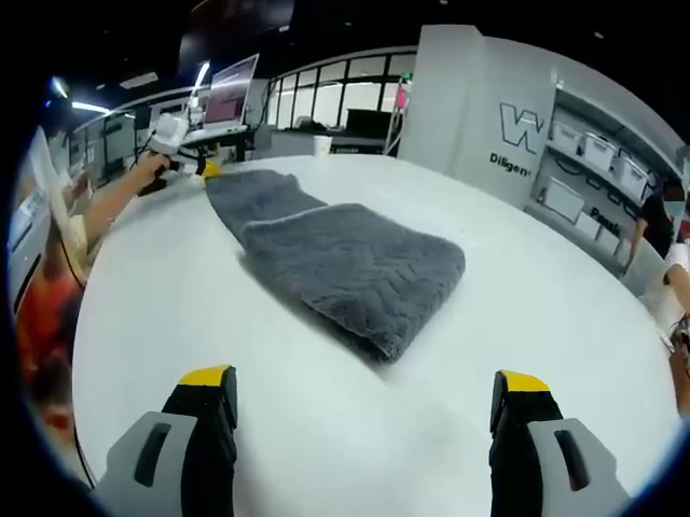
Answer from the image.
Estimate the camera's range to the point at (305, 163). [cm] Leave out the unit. 71.0
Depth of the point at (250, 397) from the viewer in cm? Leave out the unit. 12.3
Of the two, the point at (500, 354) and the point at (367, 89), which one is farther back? point at (367, 89)
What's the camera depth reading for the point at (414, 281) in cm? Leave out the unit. 20.3
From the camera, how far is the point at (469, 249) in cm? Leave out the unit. 34.5
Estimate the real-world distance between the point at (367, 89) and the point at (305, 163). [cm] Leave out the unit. 381.0
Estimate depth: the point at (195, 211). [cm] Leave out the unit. 33.3
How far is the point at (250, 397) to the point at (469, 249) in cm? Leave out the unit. 36.0
